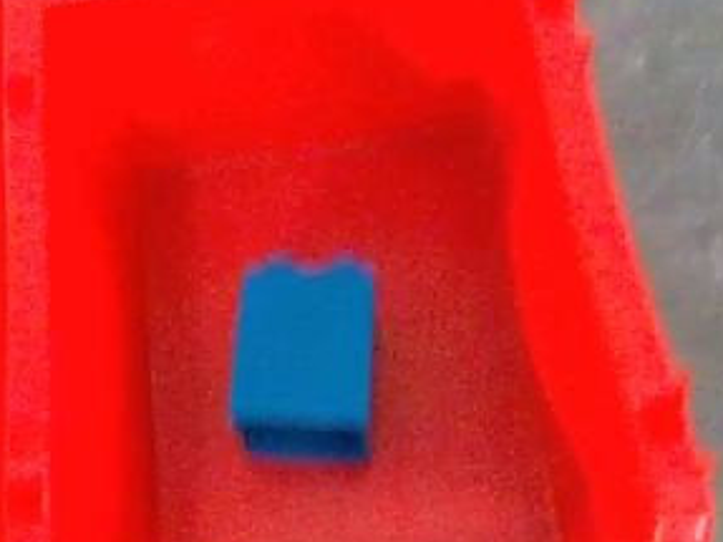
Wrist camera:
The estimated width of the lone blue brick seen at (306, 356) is 32 mm.
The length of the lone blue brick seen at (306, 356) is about 50 mm.
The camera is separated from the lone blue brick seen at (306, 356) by 224 mm.
